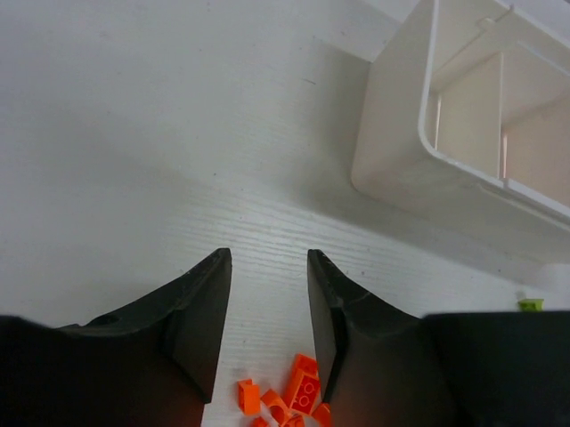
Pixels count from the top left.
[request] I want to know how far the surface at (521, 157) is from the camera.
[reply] 32.5 cm
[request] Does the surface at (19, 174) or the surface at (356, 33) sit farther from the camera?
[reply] the surface at (356, 33)
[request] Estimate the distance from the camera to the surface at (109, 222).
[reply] 20.7 cm
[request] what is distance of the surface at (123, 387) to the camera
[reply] 5.6 cm
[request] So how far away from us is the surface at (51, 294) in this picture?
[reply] 18.9 cm
